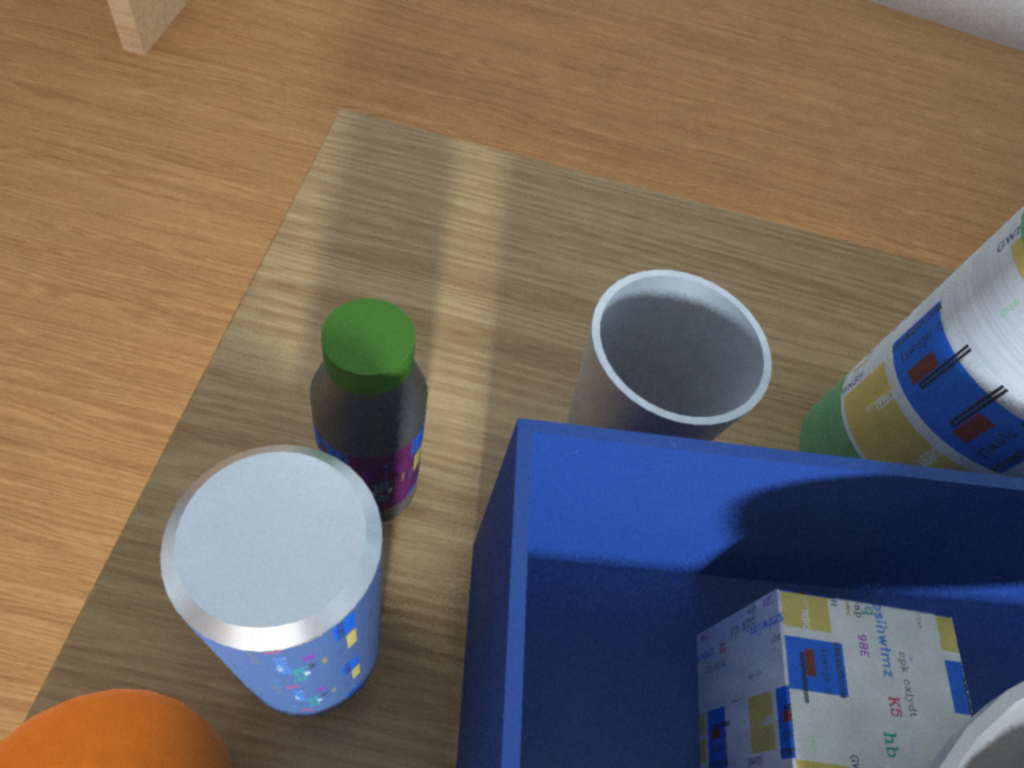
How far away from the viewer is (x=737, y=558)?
30.8 cm

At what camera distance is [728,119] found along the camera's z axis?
1807 millimetres

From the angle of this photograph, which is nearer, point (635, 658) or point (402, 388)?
point (402, 388)

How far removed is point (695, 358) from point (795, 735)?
0.489 ft

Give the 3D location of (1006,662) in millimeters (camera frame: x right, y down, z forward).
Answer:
(228, 128, 331)

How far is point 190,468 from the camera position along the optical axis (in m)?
0.319

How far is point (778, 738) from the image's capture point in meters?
0.232

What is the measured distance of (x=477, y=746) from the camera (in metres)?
0.219

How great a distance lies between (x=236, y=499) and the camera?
0.589 feet

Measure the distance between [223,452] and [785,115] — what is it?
1.888 meters

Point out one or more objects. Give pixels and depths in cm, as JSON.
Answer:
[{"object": "can", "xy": [281, 574], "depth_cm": 17.2}]

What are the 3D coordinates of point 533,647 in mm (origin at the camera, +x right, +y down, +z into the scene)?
(9, 110, 300)

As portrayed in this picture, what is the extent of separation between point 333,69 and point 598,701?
167.8cm

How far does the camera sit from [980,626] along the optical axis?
338 millimetres

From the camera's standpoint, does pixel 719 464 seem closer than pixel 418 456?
Yes

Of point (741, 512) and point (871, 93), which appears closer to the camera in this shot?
point (741, 512)

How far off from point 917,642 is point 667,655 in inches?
3.87

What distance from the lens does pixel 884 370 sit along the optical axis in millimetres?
315
